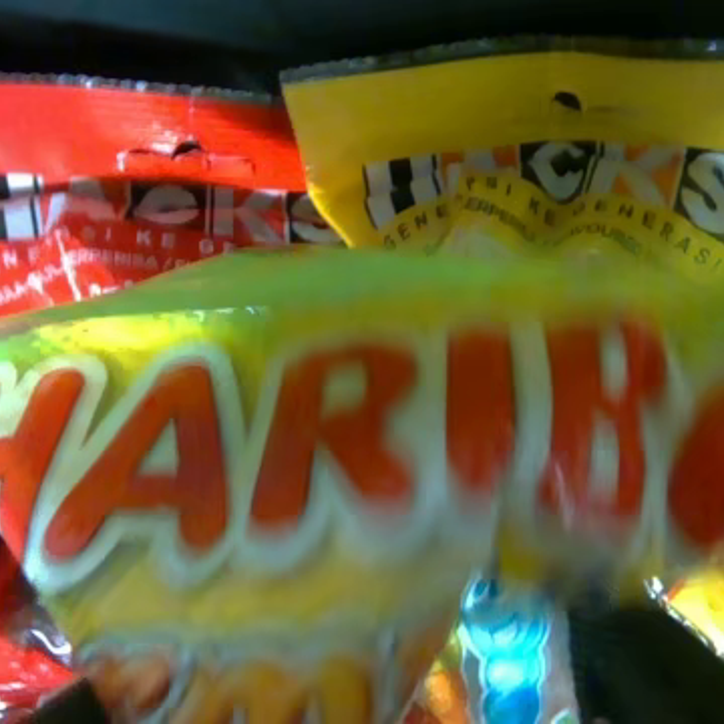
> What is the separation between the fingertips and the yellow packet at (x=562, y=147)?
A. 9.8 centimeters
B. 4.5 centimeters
A
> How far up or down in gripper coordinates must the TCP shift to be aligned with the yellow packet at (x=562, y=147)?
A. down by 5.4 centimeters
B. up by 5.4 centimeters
B
